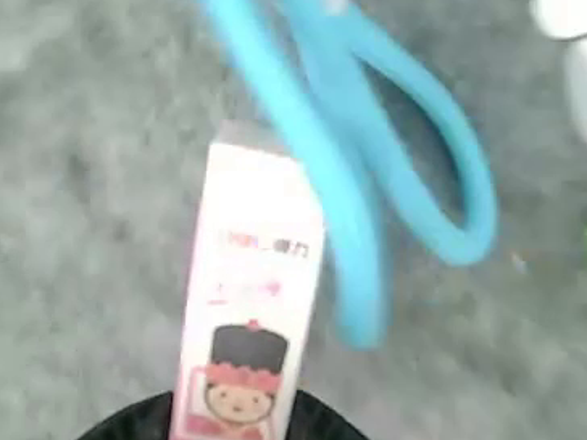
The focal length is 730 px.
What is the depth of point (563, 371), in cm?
15.5
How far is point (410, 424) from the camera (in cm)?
16.2
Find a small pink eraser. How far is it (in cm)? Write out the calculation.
Location: (260, 236)
Opposite edges: (184, 323), (304, 343)
Size in the image = sqrt((304 - 184)^2 + (343 - 323)^2) = 122 px
Actual size ≈ 1.9 cm
Distance = focal length * actual size / size in the image = 730 * 1.9 / 122 = 11.4 cm
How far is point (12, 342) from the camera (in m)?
0.155
